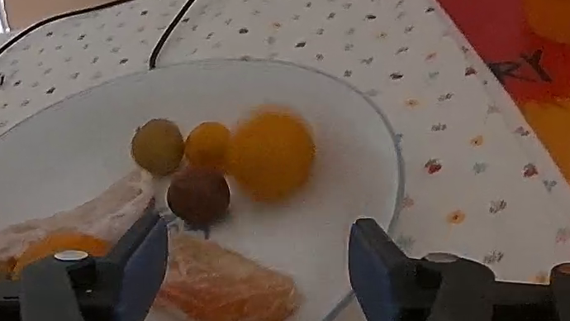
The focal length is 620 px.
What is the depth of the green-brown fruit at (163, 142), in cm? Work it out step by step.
Real size ~ 2.6 cm
Opposite edges: (139, 167), (178, 128)
Apparent size = sqrt((178 - 139)**2 + (167 - 128)**2) = 55 px
Distance from the camera = focal length * real size / apparent size = 620 * 2.6 / 55 = 29.3 cm
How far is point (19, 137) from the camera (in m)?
0.298
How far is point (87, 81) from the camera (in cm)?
41.8
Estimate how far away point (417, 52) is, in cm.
35.4
